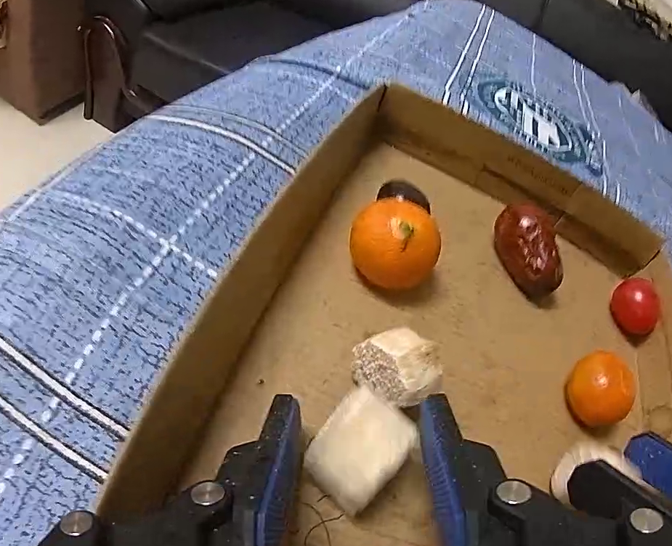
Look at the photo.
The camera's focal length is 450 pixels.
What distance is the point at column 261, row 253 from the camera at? ~5.6 in
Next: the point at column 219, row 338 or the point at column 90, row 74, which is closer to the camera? The point at column 219, row 338
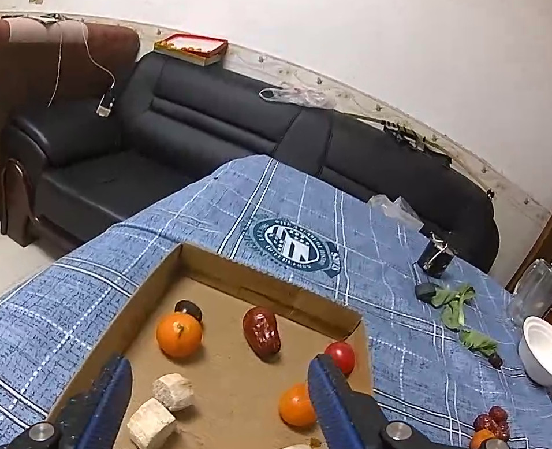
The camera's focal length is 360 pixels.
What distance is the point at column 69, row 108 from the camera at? ~50.4 in
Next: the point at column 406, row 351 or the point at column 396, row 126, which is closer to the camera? The point at column 406, row 351
